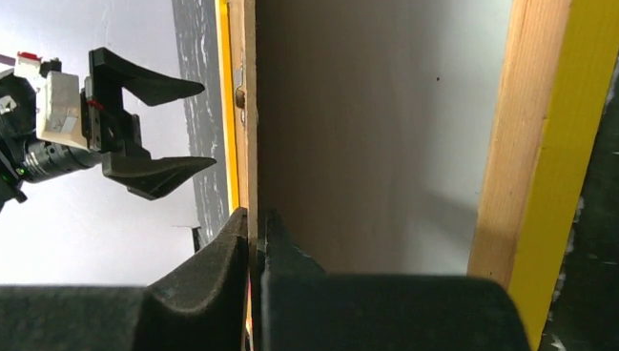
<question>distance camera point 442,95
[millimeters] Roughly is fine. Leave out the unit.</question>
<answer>156</answer>
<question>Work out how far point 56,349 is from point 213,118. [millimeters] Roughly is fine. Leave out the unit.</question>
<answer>540</answer>
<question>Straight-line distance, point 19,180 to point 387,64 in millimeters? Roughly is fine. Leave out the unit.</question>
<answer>421</answer>
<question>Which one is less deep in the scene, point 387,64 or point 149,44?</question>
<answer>point 387,64</answer>
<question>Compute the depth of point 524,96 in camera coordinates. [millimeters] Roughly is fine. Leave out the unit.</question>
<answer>118</answer>
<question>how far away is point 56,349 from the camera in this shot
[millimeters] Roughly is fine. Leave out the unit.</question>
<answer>29</answer>
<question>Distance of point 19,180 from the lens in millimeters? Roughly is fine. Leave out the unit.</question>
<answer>418</answer>
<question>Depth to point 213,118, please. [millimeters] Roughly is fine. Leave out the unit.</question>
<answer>549</answer>
